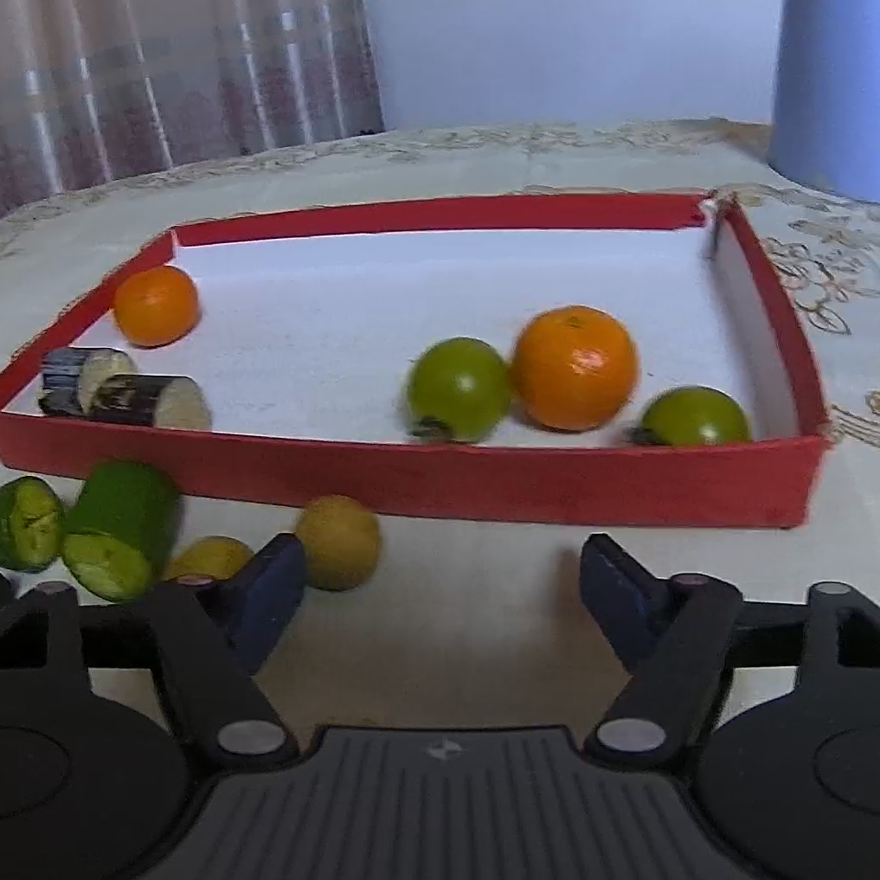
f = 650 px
If the yellowish fruit seen at 340,536 stays put and the blue kettle is nudged sideways toward it, is the blue kettle nudged left or right?
a) right
b) left
-> b
If the orange seen at 575,368 were pushed directly toward the centre of the photo, which way would it move in the image, left or right?
a) left
b) right
-> a
From the viewpoint of someone standing in front of the camera but facing away from the lens, on which side, right or left, does the blue kettle sit relative to the yellowish fruit seen at 340,536?
a) right
b) left
-> a
Which vertical rule-of-thirds line is the orange seen at 575,368 farther from: right or left?
a) left
b) right
-> a
Would the orange seen at 575,368 need a longer hook than the blue kettle to pull it in to the camera?
a) yes
b) no
-> b
Suppose a lens blur is added that grows stronger with distance from the camera. Which of the blue kettle or the orange seen at 575,368 would be more blurred?
a) the orange
b) the blue kettle
-> b
